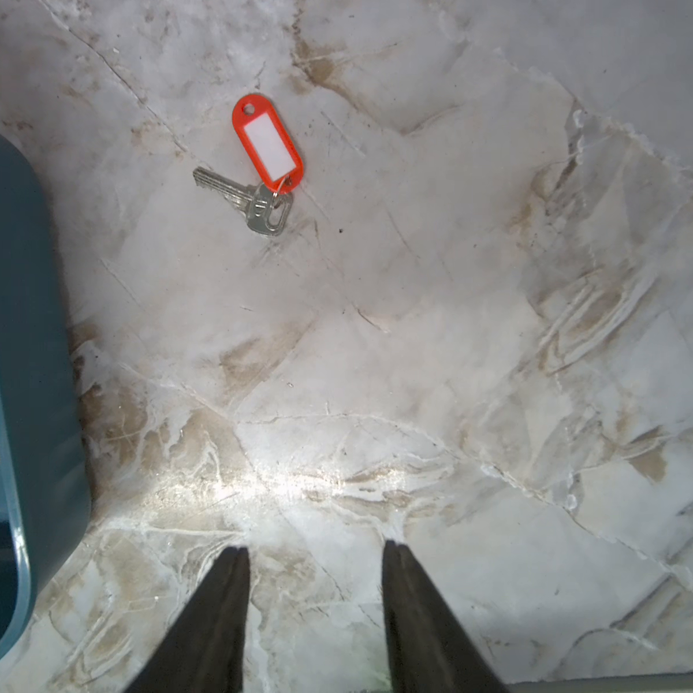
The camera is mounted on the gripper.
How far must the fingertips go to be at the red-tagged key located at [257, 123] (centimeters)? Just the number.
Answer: 19
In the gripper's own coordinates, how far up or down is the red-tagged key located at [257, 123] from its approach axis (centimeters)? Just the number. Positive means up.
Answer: 9
